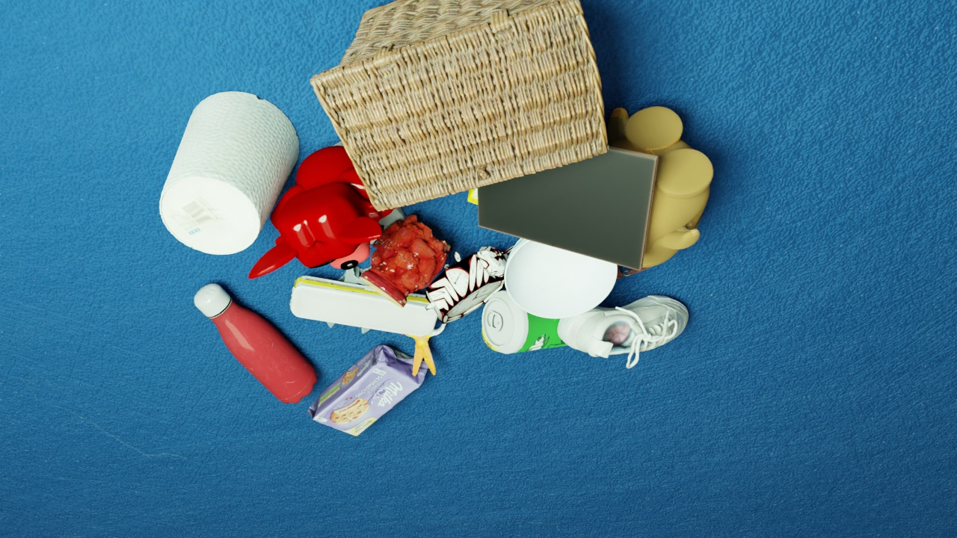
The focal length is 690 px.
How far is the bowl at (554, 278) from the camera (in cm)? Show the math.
Edges: (506, 263), (611, 291)
Actual size ≈ 14.3 cm
Apparent size = √((611 − 506)² + (291 − 263)²) = 109 px
Distance from the camera = focal length × actual size ÷ apparent size = 690 × 14.3 ÷ 109 = 90.5 cm
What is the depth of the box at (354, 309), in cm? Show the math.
Edges: (290, 294), (437, 319)
Actual size ≈ 21.4 cm
Apparent size = √((437 − 290)² + (319 − 294)²) = 149 px
Distance from the camera = focal length × actual size ÷ apparent size = 690 × 21.4 ÷ 149 = 99.1 cm
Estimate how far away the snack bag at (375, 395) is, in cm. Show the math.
Edges: (322, 424), (408, 356)
Actual size ≈ 18.0 cm
Apparent size = √((408 − 322)² + (424 − 356)²) = 110 px
Distance from the camera = focal length × actual size ÷ apparent size = 690 × 18.0 ÷ 110 = 112.9 cm
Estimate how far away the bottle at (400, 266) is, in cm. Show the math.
Edges: (429, 227), (375, 290)
Actual size ≈ 11.0 cm
Apparent size = √((429 − 375)² + (290 − 227)²) = 83 px
Distance from the camera = focal length × actual size ÷ apparent size = 690 × 11.0 ÷ 83 = 91.4 cm
